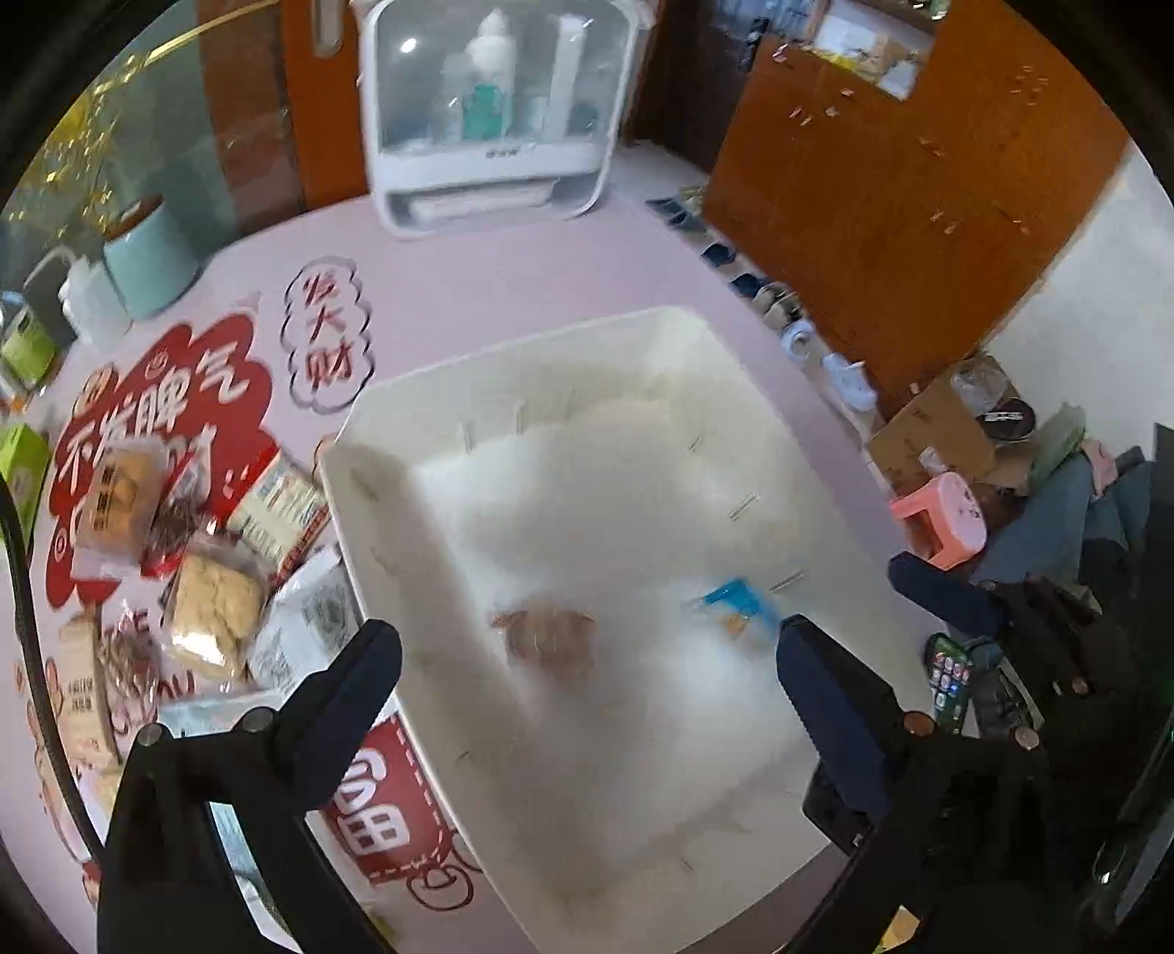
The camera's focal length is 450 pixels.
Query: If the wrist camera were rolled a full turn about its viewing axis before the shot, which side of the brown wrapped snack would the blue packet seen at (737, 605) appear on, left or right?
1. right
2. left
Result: 1.
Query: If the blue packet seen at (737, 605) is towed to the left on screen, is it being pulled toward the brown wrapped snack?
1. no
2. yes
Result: 2.
